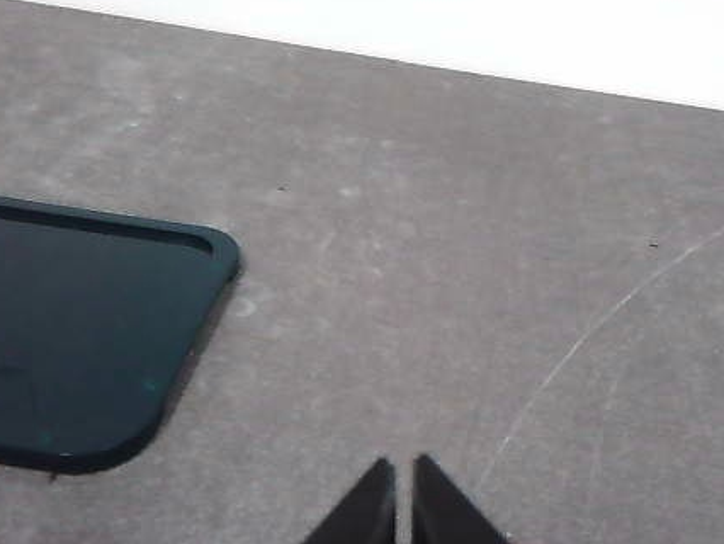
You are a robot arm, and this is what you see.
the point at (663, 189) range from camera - 52cm
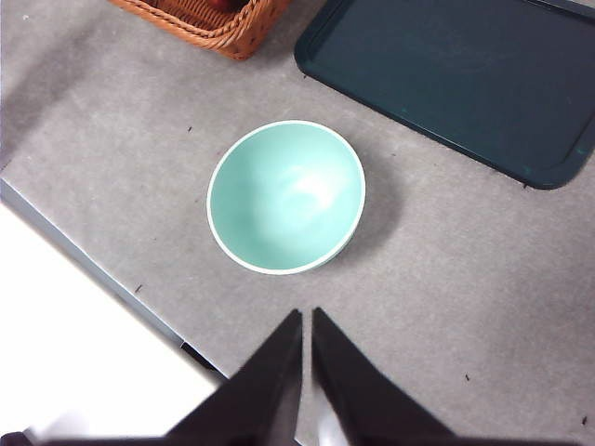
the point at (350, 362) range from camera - 9cm
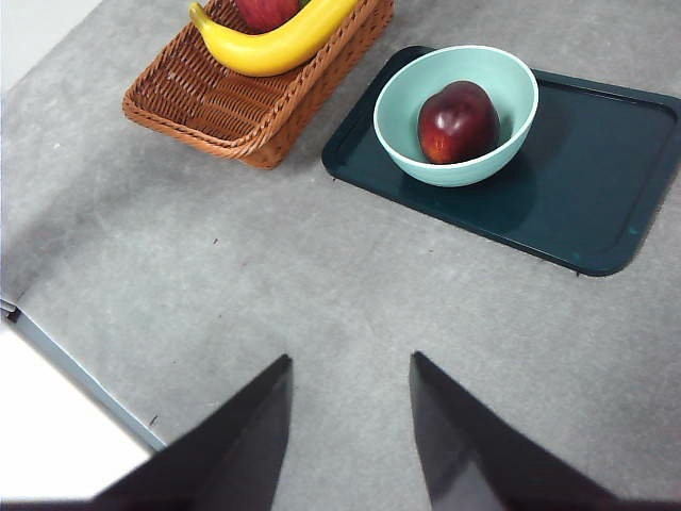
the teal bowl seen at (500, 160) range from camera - 34cm
